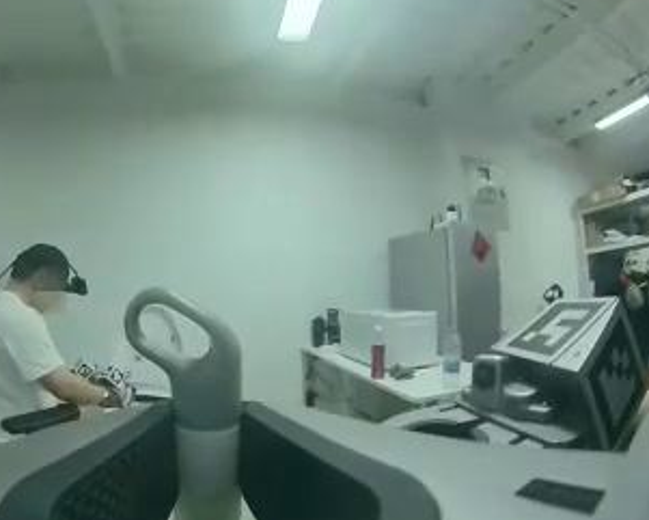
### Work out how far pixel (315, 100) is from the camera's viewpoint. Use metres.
2.515 metres.

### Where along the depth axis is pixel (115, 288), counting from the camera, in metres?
1.800 metres.

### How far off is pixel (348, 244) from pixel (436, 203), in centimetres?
92.2 centimetres.

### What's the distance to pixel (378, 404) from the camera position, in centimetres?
233.7 centimetres.

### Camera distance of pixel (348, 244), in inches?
96.2 inches.

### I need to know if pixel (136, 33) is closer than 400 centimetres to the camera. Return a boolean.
True

